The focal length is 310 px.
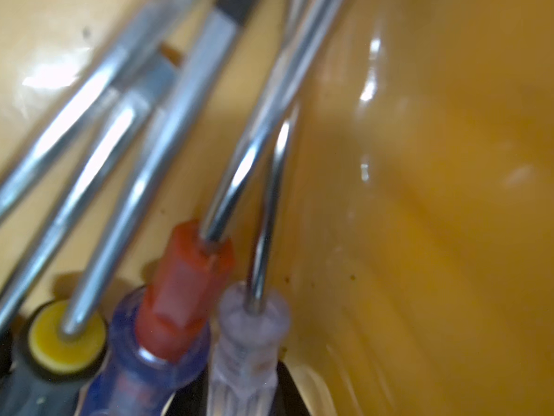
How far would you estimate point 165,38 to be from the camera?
5.5cm

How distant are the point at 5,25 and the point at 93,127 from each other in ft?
0.069

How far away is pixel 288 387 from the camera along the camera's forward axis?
0.081m

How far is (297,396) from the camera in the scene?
0.080 meters

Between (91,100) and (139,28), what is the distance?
16 mm

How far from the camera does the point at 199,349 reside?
83 mm

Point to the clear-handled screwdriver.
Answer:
[240,351]

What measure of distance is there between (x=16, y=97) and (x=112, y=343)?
59 mm

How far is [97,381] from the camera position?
8.5 cm

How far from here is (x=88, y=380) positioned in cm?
8.1

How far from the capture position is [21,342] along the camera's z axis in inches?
2.92

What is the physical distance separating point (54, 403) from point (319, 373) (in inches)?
2.93

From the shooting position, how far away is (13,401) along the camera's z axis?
0.246 feet

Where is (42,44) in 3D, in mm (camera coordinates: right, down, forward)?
(-42, -27, 51)

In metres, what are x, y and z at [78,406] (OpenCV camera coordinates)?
(-0.058, 0.054, 0.086)
